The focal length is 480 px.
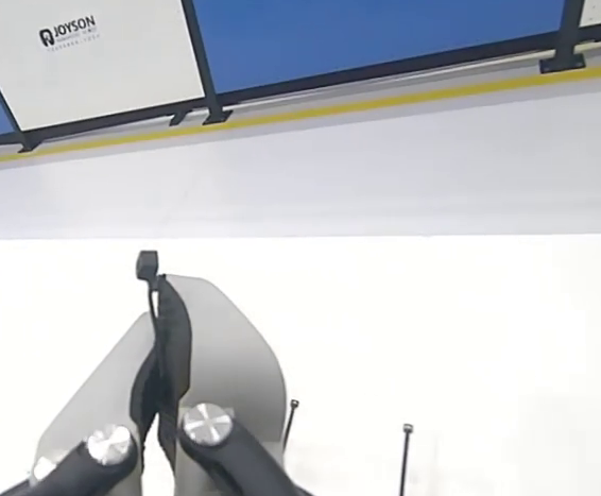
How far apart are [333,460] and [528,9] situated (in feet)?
6.589

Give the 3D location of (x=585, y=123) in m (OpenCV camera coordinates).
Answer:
(0.845, -0.362, 1.769)

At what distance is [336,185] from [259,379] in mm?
1705

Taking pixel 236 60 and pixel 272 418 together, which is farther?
pixel 236 60

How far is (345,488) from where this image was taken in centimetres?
28.8

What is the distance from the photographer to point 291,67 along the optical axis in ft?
7.243

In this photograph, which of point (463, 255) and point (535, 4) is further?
point (535, 4)

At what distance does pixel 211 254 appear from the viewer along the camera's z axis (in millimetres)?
509

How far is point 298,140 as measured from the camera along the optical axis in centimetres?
208.7

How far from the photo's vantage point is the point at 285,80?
2.243 meters

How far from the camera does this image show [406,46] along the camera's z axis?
2.083 m

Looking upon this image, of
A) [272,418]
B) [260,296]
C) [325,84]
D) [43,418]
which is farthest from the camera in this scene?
[325,84]

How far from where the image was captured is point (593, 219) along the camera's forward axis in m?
1.427

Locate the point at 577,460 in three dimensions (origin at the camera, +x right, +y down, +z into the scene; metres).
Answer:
(0.151, 0.123, 0.293)

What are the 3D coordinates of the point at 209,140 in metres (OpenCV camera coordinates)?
(-0.448, -0.487, 2.241)

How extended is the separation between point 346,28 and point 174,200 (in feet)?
3.144

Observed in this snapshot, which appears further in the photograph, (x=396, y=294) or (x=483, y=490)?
(x=396, y=294)

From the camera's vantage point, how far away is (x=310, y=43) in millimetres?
2127

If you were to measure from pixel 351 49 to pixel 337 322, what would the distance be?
192.5 centimetres

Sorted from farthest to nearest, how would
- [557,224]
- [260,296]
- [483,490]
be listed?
[557,224], [260,296], [483,490]

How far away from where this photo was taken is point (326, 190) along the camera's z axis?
1.772m

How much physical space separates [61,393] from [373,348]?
0.890 ft

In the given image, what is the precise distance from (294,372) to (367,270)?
0.128 m
